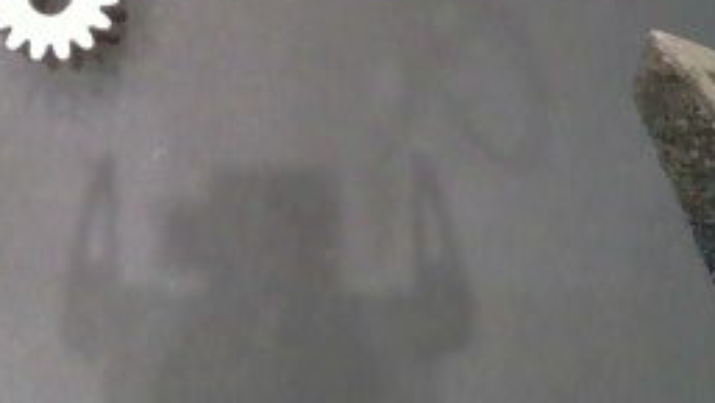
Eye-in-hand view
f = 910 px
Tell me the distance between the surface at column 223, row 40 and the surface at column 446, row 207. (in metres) 0.092 m
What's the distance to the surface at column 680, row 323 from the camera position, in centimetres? 32.2 cm
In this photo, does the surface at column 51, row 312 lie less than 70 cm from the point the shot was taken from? Yes
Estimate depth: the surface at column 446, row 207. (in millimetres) 309 mm
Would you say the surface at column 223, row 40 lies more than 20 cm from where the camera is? Yes
